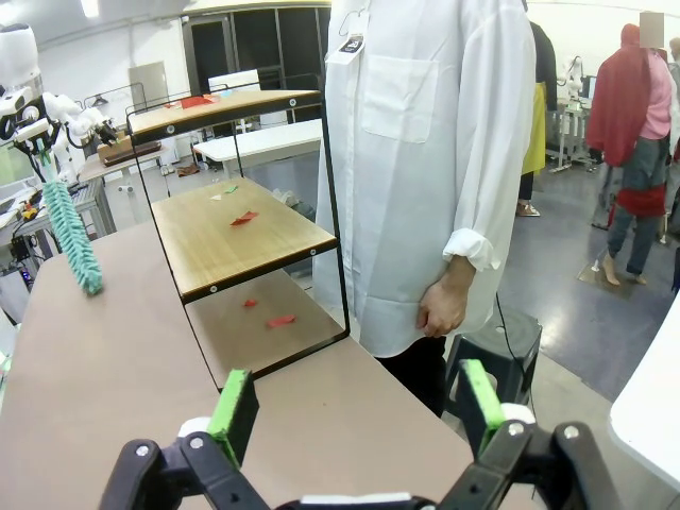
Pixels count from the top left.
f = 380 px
<question>I want the one farther from the camera, point (x=153, y=170) or point (x=166, y=332).</question>
<answer>point (x=153, y=170)</answer>
<question>By how much does the camera's distance to point (x=638, y=101) exceed its distance to point (x=223, y=233) in inches? Number only.</question>
<answer>33.1</answer>
<question>Straight-line distance, point (x=638, y=101) to point (x=150, y=248) in inches? Number only.</question>
<answer>85.9</answer>
<question>Can you tell how far point (x=187, y=117) is from the camera in inches? Number only.</question>
<answer>13.0</answer>
<question>Please report the distance between the lens and point (x=150, y=248). (Unit: inches) Number only.</question>
<answer>35.7</answer>
<question>Point (x=185, y=37) is how far from the camera in inches? Number only.</question>
<answer>189.6</answer>
<question>Work out how far point (x=153, y=170) is from point (x=185, y=37). (Unit: inches) Number only.</question>
<answer>86.2</answer>
